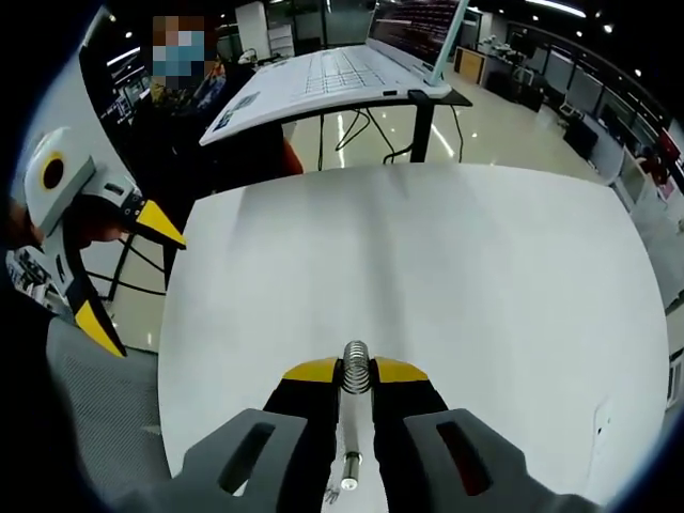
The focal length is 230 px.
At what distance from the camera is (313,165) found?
5.264 feet

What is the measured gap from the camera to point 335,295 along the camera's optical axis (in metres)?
0.23

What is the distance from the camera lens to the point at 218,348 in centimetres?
20.0

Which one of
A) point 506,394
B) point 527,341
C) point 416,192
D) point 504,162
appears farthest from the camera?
point 504,162

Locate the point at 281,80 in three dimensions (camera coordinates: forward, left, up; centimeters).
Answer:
(22.6, 9.5, 24.8)

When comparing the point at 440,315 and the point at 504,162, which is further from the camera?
the point at 504,162

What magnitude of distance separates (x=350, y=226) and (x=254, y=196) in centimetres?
15.9

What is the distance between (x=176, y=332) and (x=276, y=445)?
0.848ft

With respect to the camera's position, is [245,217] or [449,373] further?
[245,217]

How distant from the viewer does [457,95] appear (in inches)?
7.06

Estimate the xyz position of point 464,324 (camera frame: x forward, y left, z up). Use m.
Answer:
(0.201, -0.114, -0.063)

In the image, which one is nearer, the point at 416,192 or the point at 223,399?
the point at 223,399

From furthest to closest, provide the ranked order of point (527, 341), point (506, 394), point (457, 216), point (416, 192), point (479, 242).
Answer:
point (416, 192)
point (457, 216)
point (479, 242)
point (527, 341)
point (506, 394)

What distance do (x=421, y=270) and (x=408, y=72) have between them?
0.763 ft

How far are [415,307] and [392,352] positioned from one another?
50mm

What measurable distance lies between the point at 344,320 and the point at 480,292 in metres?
0.15

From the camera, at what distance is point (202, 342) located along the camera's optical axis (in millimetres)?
202

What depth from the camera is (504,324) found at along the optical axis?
19.5 cm

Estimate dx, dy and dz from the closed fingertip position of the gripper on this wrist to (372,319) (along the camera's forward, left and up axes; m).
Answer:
(0.086, -0.017, 0.006)

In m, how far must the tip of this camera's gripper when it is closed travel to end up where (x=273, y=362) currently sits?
0.11

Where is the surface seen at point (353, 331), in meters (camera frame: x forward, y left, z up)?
(0.206, -0.003, -0.067)

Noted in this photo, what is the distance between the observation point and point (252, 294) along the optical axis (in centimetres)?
23.0

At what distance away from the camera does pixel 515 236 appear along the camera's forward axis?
0.816ft

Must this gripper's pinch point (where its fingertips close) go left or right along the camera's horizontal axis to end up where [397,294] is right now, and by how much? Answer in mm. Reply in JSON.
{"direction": "right", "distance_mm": 43}

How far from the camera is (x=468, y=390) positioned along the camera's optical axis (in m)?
0.17

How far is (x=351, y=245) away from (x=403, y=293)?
0.08m

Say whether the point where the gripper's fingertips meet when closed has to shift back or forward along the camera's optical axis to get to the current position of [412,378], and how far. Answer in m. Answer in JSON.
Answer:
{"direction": "back", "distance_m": 0.044}
